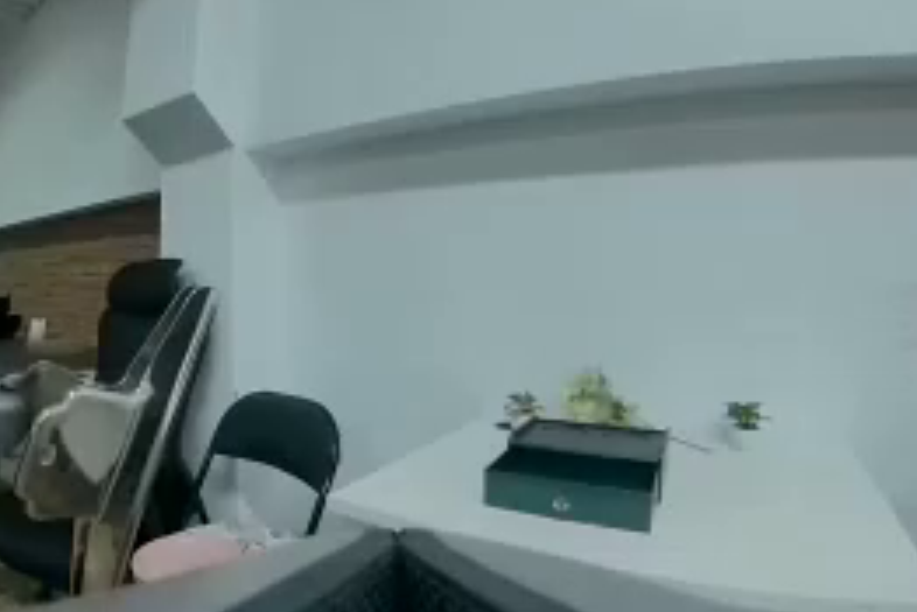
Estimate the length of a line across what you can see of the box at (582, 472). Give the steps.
Real size ≈ 25.3 cm
Opposite edges: (493, 460), (660, 483)
Apparent size = sqrt((660 - 493)^2 + (483 - 460)^2) = 169 px
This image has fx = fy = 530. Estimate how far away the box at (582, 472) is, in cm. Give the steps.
Depth = focal length * real size / apparent size = 530 * 25.3 / 169 = 79.3 cm
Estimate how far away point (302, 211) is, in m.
1.58
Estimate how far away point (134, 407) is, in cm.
21.5
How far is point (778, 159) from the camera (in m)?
0.93
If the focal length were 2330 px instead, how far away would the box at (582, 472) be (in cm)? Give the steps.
Depth = focal length * real size / apparent size = 2330 * 25.3 / 169 = 348.8 cm
